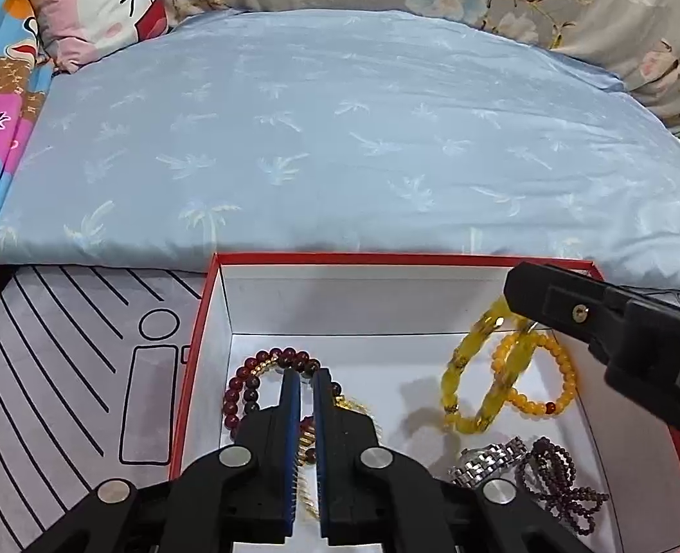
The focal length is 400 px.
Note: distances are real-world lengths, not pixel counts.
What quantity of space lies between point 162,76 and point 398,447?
1.722 feet

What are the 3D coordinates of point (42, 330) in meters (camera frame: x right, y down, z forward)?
(-0.200, 0.037, 0.210)

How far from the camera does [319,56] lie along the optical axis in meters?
0.565

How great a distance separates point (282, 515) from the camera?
0.217 ft

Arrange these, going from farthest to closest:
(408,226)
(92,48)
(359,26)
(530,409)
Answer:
(359,26), (92,48), (408,226), (530,409)

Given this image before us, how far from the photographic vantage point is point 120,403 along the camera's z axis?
18.8 cm

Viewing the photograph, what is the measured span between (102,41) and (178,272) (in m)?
0.598

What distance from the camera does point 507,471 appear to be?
0.179 meters

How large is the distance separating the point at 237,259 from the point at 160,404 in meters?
0.091

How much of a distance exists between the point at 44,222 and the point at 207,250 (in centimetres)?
13.8

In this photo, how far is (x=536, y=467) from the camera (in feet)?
0.590

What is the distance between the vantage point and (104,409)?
182mm

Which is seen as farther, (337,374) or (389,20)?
(389,20)

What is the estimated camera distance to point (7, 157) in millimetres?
268

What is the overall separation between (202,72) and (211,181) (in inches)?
11.65

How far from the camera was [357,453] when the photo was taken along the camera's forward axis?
3.24 inches

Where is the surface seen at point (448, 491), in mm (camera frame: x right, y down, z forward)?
(24, 45, 73)

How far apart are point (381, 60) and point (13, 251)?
1.934 ft

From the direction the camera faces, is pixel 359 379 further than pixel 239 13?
No

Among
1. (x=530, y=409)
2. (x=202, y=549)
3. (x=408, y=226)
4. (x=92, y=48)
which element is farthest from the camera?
(x=92, y=48)

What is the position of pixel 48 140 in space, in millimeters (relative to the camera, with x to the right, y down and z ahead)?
(-307, -147, 319)

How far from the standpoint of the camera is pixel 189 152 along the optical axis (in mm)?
310
